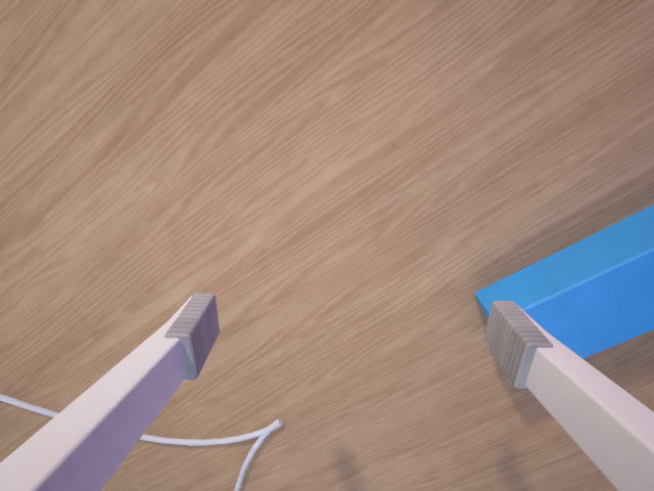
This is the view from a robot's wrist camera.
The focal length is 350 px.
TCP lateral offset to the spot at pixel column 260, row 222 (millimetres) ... left by 52
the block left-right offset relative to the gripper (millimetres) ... right by 128
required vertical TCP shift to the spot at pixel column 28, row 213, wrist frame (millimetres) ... up by 17
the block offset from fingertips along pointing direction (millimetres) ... 46
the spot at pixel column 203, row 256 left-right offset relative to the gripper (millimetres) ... left by 89
